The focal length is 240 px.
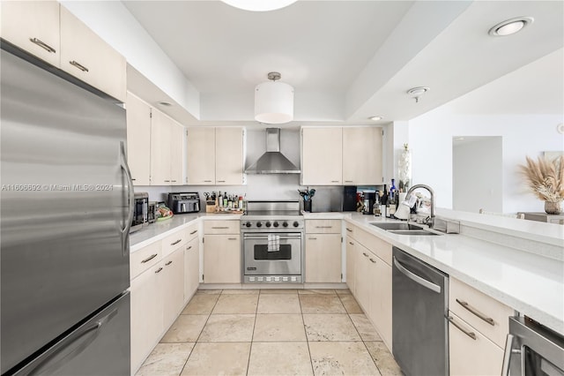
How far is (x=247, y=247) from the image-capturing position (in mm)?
3215

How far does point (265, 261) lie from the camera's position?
322 centimetres

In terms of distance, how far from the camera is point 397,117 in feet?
10.2

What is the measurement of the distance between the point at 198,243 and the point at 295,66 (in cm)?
241

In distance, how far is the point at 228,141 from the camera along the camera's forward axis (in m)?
3.58

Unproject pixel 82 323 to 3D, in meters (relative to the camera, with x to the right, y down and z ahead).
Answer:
(-0.90, 0.61, 1.10)

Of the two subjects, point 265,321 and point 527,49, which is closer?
point 527,49

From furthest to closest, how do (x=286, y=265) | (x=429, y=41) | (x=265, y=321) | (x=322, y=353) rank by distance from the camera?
(x=286, y=265), (x=265, y=321), (x=322, y=353), (x=429, y=41)

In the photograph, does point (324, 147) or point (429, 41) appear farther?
point (324, 147)

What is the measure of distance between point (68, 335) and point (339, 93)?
342cm

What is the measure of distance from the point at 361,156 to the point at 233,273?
7.91ft

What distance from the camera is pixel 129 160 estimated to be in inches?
81.4

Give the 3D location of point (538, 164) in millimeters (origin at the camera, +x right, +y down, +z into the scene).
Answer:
(4696, -428, 4480)

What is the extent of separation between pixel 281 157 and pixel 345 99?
3.88 feet

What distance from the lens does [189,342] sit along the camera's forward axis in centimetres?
215

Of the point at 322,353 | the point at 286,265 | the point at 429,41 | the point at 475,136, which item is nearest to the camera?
the point at 429,41

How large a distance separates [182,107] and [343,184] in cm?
232

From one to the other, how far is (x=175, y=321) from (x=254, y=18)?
284 cm

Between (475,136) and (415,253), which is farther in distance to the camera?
(475,136)

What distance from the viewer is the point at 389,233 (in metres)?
2.03

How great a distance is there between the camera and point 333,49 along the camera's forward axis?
2.24 metres

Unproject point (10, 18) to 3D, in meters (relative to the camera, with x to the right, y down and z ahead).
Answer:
(-0.97, -0.60, 0.87)

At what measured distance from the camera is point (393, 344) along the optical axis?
1.86 meters
